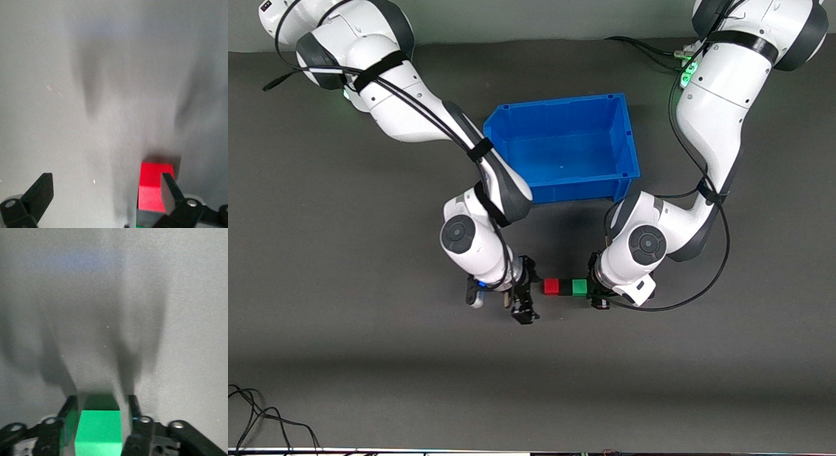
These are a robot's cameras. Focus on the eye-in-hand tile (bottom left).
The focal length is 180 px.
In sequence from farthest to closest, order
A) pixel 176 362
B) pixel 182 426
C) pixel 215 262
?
pixel 176 362 > pixel 215 262 > pixel 182 426

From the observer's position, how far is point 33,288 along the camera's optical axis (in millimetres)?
131

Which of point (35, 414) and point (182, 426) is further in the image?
point (35, 414)

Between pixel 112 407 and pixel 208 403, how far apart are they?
3.41 inches

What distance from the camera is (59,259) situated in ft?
0.409

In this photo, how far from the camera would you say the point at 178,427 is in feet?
0.343

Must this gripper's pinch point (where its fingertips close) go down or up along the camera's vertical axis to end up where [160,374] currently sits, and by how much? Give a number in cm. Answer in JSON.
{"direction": "up", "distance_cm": 3.7}

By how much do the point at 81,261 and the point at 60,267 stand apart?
0.051 ft

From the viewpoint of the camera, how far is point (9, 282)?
0.424ft

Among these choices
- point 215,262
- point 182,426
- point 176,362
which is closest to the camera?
point 182,426

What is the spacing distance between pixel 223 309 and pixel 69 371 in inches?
5.05

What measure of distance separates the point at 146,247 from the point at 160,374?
97 mm

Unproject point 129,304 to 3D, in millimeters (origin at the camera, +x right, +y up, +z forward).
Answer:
(11, 28, 135)

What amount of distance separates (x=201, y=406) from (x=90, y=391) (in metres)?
0.101

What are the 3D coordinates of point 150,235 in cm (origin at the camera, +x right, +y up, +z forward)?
(2.4, 6.9, 12.0)

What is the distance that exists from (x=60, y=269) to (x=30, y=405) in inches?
4.71

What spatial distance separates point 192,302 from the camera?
0.442ft

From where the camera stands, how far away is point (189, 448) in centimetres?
8.9

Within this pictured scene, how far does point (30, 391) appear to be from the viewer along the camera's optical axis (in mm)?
159

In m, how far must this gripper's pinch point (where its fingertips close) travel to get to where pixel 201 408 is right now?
0.089

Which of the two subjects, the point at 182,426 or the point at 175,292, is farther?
the point at 175,292

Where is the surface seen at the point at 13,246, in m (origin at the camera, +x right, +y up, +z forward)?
(-0.067, 0.063, 0.122)

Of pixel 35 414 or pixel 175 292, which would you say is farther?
pixel 35 414

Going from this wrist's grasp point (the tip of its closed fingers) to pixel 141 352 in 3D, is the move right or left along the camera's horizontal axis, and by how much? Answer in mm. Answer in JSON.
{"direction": "right", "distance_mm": 32}

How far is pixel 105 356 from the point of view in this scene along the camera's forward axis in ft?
0.487

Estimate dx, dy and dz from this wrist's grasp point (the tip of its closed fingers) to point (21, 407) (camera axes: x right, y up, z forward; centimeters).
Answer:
(-7.4, 0.5, 0.1)

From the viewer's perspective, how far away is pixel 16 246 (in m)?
0.122
